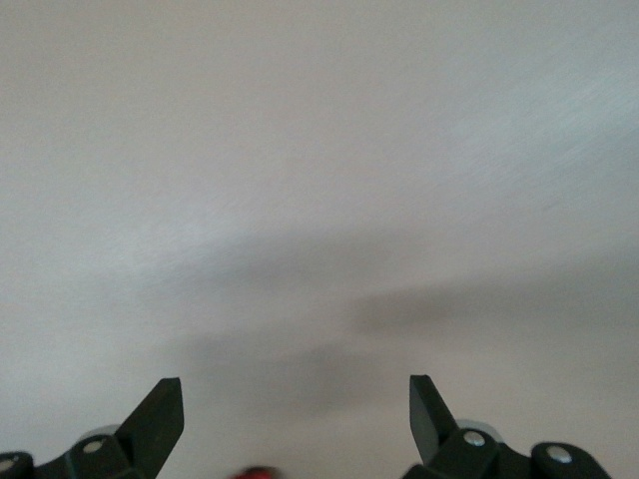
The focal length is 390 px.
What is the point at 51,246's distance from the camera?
0.283 m

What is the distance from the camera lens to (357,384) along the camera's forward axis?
9.50 inches

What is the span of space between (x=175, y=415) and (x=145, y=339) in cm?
15.1

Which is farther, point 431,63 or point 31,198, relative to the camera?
point 31,198

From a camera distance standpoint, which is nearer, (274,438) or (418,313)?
(418,313)

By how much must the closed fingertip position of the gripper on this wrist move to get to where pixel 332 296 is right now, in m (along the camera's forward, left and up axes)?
(0.075, -0.018, 0.025)

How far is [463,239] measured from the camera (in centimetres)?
21.9

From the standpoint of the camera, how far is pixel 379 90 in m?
0.220

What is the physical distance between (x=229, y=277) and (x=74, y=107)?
6.33 inches

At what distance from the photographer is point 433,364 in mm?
230

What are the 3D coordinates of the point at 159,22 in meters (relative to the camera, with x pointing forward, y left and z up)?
(0.244, 0.104, 0.140)

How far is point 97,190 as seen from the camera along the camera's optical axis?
0.269 m

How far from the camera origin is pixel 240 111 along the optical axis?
0.786ft

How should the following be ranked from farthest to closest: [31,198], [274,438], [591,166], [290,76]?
[31,198] > [274,438] > [290,76] > [591,166]

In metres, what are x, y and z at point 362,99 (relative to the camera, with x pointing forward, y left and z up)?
(0.222, -0.024, 0.082)

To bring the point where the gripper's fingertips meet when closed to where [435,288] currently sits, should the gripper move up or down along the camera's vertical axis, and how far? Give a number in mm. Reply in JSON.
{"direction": "up", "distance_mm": 32}

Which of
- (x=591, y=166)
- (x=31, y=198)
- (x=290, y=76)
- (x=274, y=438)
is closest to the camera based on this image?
(x=591, y=166)

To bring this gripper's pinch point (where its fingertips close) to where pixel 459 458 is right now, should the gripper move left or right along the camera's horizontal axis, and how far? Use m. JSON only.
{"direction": "right", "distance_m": 0.045}

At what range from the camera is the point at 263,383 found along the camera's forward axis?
25.7 centimetres

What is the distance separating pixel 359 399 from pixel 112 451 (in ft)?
0.550

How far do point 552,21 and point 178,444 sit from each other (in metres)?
0.353

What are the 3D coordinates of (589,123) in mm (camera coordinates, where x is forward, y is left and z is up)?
(199, -139, 61)

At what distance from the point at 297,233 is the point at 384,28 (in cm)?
12.8

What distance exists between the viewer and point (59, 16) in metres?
0.258

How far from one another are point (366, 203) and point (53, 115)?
0.752ft

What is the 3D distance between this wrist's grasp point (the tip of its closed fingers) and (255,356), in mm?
99

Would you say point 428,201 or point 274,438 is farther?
point 274,438
